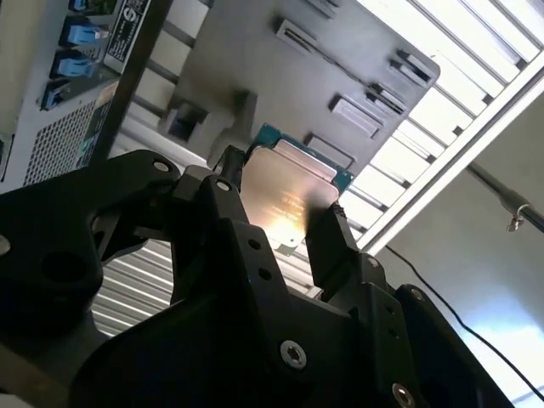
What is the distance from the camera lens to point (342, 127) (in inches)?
13.98

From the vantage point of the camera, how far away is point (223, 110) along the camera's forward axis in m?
0.346

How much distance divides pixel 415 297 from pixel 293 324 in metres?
0.059

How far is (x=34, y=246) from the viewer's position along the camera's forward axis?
0.062 metres

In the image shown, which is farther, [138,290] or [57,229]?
[138,290]

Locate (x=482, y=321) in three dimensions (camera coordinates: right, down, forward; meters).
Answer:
(1.126, 0.631, 1.774)

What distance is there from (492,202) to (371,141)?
50.96 inches

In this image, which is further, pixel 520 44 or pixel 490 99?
pixel 490 99

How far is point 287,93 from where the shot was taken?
0.337 metres

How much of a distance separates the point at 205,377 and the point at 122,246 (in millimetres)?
52

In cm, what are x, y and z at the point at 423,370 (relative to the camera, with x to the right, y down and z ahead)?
(4.4, 4.8, 9.6)

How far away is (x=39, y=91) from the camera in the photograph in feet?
0.610

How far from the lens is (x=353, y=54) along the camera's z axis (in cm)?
31.9

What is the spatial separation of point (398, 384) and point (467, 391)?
0.030 metres

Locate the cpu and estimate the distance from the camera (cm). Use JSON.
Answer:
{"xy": [286, 188], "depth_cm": 13.8}

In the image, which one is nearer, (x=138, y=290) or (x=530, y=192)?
(x=138, y=290)

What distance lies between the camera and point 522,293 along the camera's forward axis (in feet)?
5.444

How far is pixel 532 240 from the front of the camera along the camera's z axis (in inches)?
58.27
